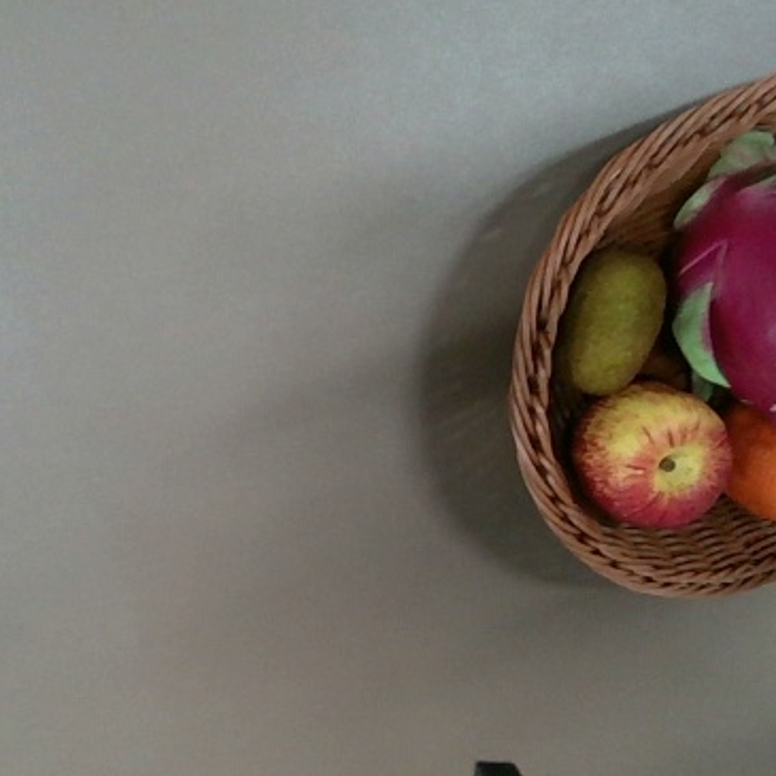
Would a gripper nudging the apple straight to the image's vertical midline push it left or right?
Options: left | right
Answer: left
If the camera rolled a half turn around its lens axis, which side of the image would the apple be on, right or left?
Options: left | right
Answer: left
